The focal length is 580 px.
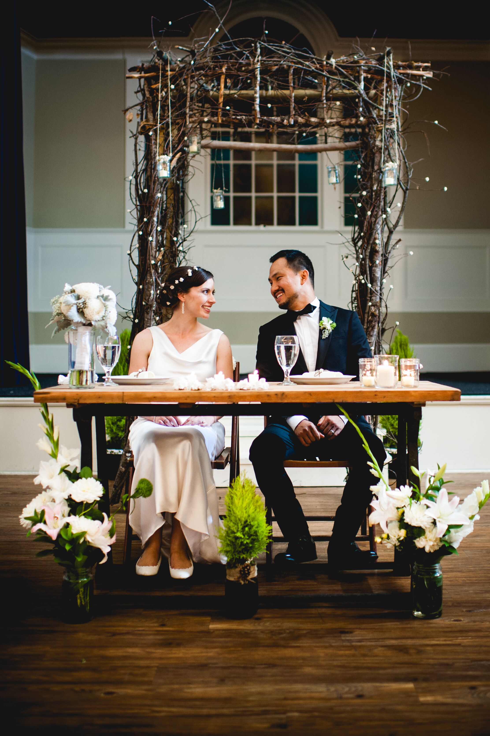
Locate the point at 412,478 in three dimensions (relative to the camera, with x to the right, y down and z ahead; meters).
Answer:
(0.63, 0.42, 2.19)

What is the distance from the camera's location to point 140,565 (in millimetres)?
2326

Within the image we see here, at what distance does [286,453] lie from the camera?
8.07ft

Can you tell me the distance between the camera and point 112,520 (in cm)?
212

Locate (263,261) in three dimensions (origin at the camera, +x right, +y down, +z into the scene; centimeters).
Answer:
(20, -119, 646)

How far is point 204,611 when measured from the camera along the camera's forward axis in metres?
2.04

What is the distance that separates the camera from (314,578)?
238 cm

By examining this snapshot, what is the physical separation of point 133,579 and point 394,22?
6.41 meters

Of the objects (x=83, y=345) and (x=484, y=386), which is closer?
(x=83, y=345)

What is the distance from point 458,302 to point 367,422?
3966 millimetres

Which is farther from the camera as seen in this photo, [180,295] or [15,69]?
[15,69]

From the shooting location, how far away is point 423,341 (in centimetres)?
653

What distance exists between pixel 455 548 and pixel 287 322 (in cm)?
133

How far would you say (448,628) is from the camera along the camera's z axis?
1898 mm

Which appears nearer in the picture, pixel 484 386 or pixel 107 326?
pixel 107 326

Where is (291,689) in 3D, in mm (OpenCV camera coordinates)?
(125, 858, 1550)

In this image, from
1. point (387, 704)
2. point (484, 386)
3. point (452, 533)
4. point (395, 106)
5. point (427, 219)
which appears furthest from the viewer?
point (427, 219)

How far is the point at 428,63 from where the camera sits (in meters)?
3.65

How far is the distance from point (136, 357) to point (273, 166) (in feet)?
14.9

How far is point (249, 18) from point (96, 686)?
6659 millimetres

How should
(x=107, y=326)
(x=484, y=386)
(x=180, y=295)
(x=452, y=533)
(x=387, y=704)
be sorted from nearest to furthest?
1. (x=387, y=704)
2. (x=452, y=533)
3. (x=107, y=326)
4. (x=180, y=295)
5. (x=484, y=386)

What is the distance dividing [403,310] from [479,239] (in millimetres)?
1152

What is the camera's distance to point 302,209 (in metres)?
6.64
